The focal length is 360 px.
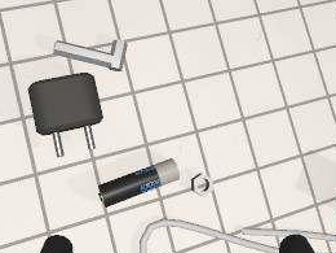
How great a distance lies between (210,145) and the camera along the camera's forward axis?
249 millimetres

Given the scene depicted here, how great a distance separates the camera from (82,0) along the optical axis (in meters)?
0.238

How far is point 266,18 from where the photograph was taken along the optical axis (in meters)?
0.268

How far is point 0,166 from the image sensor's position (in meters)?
0.218

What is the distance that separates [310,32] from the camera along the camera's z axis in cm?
27.6

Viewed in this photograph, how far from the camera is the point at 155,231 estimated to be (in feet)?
0.774

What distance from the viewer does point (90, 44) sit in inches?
9.32
